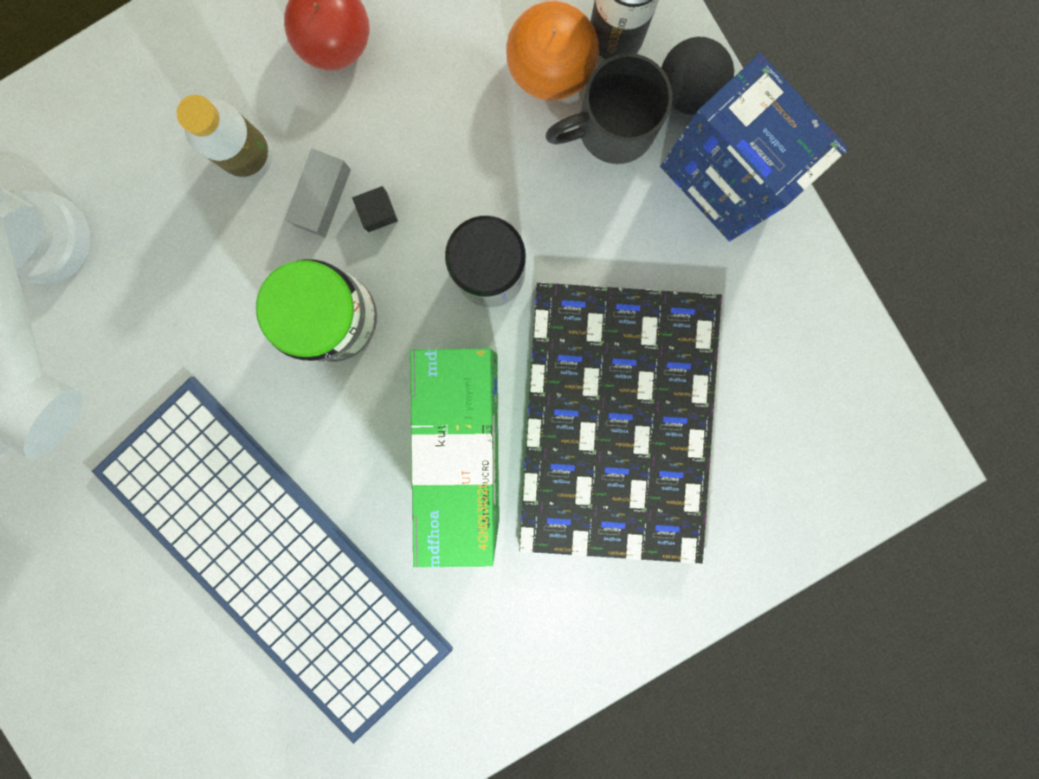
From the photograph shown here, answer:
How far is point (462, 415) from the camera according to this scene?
2.024ft

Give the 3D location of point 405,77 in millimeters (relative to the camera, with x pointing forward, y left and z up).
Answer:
(801, 108, 296)

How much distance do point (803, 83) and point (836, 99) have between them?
0.07 m

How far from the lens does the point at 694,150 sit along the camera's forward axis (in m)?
0.69

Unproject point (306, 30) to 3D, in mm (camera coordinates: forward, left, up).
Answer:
(735, 186, 312)

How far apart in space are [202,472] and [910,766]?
132.9cm

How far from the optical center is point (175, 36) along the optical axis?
0.80m

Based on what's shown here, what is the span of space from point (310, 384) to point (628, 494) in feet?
1.04

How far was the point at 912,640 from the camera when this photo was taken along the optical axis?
147.1 centimetres

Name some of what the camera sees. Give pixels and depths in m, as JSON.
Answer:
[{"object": "bottle", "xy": [224, 137], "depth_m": 0.700}, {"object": "keyboard", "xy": [273, 559], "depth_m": 0.796}]

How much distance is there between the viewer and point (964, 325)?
1.46 m

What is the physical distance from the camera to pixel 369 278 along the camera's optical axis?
2.640 ft

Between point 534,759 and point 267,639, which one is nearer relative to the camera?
point 267,639

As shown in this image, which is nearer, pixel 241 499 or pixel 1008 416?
pixel 241 499

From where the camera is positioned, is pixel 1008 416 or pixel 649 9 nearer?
pixel 649 9

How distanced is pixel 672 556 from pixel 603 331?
0.22 meters

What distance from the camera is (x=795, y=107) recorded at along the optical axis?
2.060 ft

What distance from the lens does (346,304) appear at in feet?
2.27
